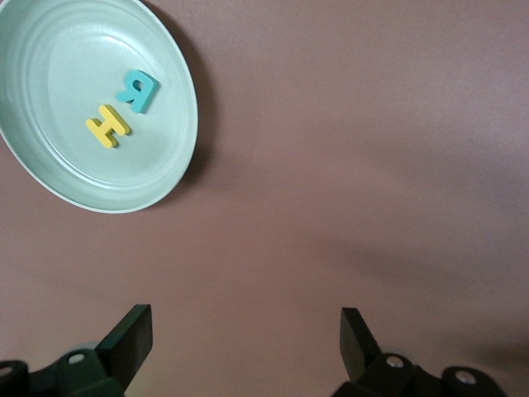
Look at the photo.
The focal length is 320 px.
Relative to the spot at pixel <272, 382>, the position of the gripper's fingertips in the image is higher.
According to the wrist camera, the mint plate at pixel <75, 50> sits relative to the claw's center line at 18.7 cm up.
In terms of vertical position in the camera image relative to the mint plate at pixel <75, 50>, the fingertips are further down.
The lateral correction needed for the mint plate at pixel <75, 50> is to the left.
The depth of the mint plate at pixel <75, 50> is 28.4 cm.
